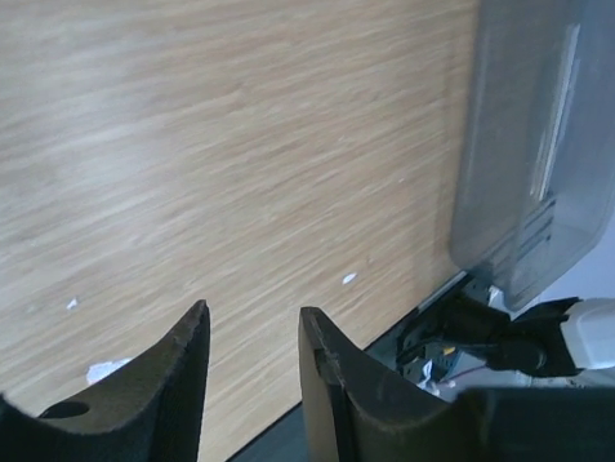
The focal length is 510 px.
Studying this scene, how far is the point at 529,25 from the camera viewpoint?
1.562ft

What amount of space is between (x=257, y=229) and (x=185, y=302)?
0.073 metres

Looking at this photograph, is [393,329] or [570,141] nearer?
[393,329]

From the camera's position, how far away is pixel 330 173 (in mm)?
403

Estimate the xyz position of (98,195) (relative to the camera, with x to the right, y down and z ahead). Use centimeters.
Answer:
(-11.3, -1.9, 26.6)

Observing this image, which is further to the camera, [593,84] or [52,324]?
[593,84]

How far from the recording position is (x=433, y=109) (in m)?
0.488

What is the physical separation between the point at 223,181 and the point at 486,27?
331 mm

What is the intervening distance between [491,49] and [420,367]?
35.0cm

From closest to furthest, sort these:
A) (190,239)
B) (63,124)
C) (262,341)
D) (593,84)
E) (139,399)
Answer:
1. (139,399)
2. (63,124)
3. (190,239)
4. (262,341)
5. (593,84)

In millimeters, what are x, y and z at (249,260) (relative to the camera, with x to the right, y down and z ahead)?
(-42, 21, 362)

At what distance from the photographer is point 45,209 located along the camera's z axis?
0.247 metres

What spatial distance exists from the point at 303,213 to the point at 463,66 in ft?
0.789

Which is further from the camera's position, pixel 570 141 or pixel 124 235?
pixel 570 141

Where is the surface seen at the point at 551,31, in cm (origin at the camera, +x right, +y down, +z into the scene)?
(23.6, -19.4, 51.5)

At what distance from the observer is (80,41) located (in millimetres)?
240

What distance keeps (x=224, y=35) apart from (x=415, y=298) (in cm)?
36.7

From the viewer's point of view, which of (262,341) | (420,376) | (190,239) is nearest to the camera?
(190,239)

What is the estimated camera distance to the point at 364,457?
0.057 m

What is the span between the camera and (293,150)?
366 mm

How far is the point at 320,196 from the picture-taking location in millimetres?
401

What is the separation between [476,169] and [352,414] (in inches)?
20.69

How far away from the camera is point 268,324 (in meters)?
0.397
